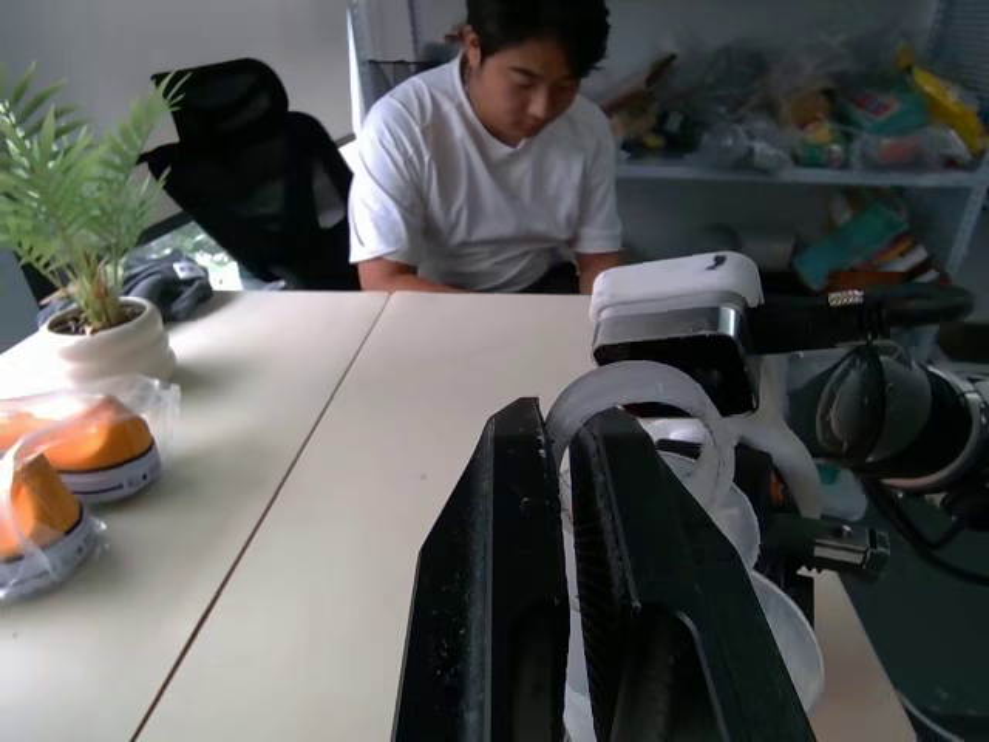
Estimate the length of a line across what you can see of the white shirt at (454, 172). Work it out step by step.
Physical size ≈ 46.6 cm
Opposite edges: (359, 149), (615, 212)
Size in pixels = √((615 - 359)² + (212 - 149)²) = 264 px
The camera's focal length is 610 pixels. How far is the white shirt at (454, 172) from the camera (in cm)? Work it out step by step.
Distance = focal length · physical size / size in pixels = 610 · 46.6 / 264 = 107.7 cm
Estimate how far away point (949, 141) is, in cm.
137.1
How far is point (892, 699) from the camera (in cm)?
30.0
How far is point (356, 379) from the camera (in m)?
0.567
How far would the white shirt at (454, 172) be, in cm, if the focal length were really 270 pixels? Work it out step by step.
Distance = focal length · physical size / size in pixels = 270 · 46.6 / 264 = 47.7 cm
